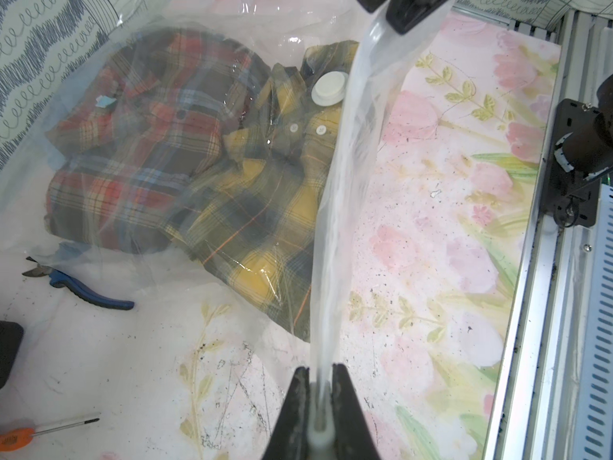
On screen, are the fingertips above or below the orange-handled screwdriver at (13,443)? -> In the photo, the fingertips are above the orange-handled screwdriver at (13,443).
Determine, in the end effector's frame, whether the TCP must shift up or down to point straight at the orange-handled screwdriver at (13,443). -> Shift down.
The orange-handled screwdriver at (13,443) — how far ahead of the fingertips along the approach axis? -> Close to 3.9 inches.
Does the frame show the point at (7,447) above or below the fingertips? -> In the frame, the point at (7,447) is below the fingertips.
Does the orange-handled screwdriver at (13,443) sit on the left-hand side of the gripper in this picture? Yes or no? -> Yes
